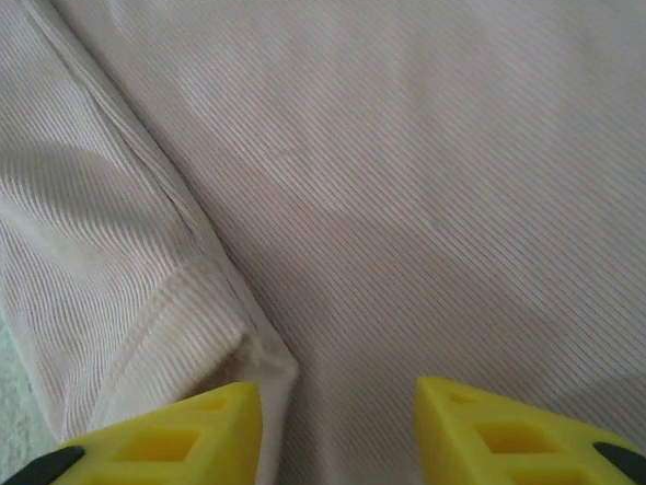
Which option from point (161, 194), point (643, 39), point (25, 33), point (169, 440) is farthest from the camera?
point (25, 33)

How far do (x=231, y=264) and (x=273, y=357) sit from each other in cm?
3.0

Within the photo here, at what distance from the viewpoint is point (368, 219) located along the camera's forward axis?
0.386 feet

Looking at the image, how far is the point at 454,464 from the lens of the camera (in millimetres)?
66

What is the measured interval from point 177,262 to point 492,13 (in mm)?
110

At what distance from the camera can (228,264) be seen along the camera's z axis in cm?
12.7

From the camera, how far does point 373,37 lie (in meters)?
0.120

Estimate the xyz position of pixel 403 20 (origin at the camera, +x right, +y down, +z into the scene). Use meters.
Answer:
(0.023, -0.062, 0.118)

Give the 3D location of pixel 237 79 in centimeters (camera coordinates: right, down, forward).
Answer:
(-2.7, -5.1, 13.3)

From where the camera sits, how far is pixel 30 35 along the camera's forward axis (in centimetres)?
16.0

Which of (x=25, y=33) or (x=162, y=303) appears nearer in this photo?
(x=162, y=303)

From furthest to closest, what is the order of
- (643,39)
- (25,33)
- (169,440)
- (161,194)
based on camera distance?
(25,33), (161,194), (643,39), (169,440)

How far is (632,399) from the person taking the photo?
0.317ft

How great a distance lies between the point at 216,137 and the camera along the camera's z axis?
0.133 m

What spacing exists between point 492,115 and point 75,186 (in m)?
0.135

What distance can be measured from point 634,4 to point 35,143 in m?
0.190

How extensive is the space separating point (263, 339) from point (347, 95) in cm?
7.2

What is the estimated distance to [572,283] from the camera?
0.102 meters

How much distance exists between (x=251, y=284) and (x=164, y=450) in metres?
0.058

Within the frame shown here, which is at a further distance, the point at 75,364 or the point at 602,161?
the point at 75,364

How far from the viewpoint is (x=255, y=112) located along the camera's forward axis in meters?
0.130

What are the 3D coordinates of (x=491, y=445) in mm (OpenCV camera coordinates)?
(29, 34, 72)
